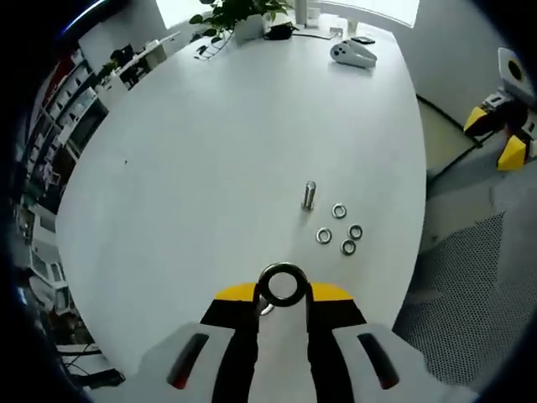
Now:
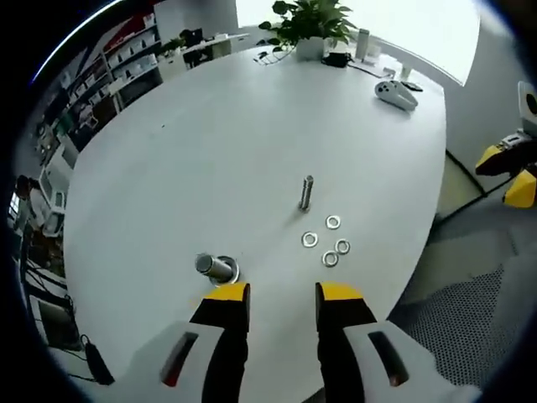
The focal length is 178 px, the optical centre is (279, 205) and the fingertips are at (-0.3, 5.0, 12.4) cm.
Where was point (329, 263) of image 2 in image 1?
[348, 252]
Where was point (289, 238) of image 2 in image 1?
[304, 239]
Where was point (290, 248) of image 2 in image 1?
[309, 249]
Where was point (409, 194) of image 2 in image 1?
[398, 158]
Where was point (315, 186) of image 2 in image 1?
[317, 189]
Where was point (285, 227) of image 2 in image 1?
[297, 230]
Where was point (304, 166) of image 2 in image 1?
[291, 160]
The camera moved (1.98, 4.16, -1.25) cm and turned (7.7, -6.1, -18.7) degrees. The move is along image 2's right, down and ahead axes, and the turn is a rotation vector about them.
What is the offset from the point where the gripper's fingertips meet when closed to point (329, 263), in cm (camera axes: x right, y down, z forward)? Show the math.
Same point in image 1: (348, 252)
Lens distortion: small
With the camera's turn undone = (348, 252) rotated by (-7.7, 6.1, 18.7) degrees = (350, 307)
Parallax in y = 307 - 263 = 44 px
Pixels from centre = 307 - 205 = 102 px
Depth = (focal length × move down - pixels from centre × move ahead) / parallax = (178 × 4.16 - 102 × (-1.25)) / 44 = (740.48 - (-127.5)) / 44 = 867.98 / 44 = 19.7 cm
Right of the camera ≈ 6.0 cm
Down from the camera ≈ 6.9 cm
Offset = (right, down, depth) - fingertips = (6.0, 6.9, 19.7) - (-0.3, 5.0, 12.4) = (6.3, 1.9, 7.3) cm
Would closing now pinch that exact spot? no
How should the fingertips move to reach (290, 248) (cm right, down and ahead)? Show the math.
Same point in image 1: (309, 249)
Lens distortion: small
With the camera's turn undone = (309, 249) rotated by (-7.7, 6.1, 18.7) degrees = (310, 287)
Parallax in y = 287 - 248 = 39 px
Pixels from centre = 287 - 205 = 82 px
Depth = (focal length × move down - pixels from centre × move ahead) / parallax = (178 × 4.16 - 82 × (-1.25)) / 39 = (740.48 - (-102.5)) / 39 = 842.98 / 39 = 21.6 cm
Right of the camera ≈ 1.4 cm
Down from the camera ≈ 5.4 cm
Offset = (right, down, depth) - fingertips = (1.4, 5.4, 21.6) - (-0.3, 5.0, 12.4) = (1.7, 0.4, 9.2) cm
Would closing now pinch that exact spot? no
